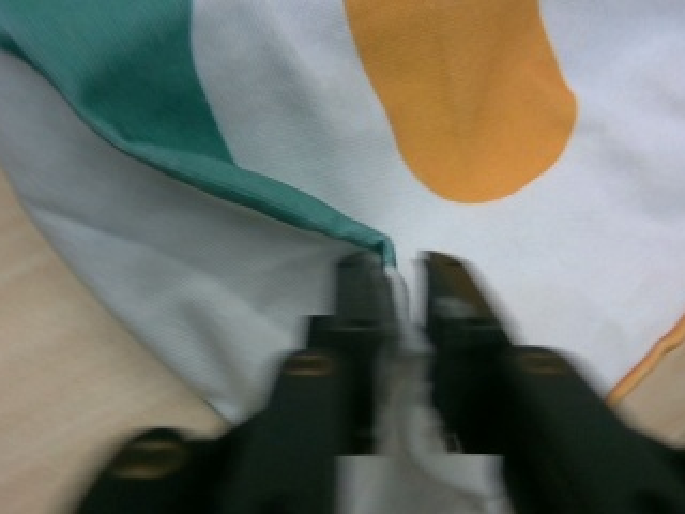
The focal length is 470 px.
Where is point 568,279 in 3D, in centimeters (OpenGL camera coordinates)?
(6.8, -0.7, -13.8)

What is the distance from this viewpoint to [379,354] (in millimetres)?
77

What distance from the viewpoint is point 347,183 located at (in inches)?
5.66

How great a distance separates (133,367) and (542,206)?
0.442ft

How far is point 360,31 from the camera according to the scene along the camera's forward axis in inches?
6.11

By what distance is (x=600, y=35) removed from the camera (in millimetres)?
167

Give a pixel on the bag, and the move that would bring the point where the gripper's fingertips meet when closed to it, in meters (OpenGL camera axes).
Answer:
[600, 215], offset (0.070, 0.021, -0.034)

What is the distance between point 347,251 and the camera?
12.8 cm

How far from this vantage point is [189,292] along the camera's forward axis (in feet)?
0.413

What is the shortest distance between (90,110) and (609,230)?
0.527 ft

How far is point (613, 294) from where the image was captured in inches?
5.29

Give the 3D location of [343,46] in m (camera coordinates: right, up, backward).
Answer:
(0.000, 0.069, -0.152)

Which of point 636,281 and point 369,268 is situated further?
point 636,281

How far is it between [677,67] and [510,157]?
7.8cm

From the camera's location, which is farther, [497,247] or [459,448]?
[497,247]

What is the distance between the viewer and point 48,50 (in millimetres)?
134

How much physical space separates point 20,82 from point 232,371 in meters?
0.116

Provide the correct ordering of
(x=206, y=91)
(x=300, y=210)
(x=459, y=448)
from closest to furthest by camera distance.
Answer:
(x=459, y=448) → (x=300, y=210) → (x=206, y=91)
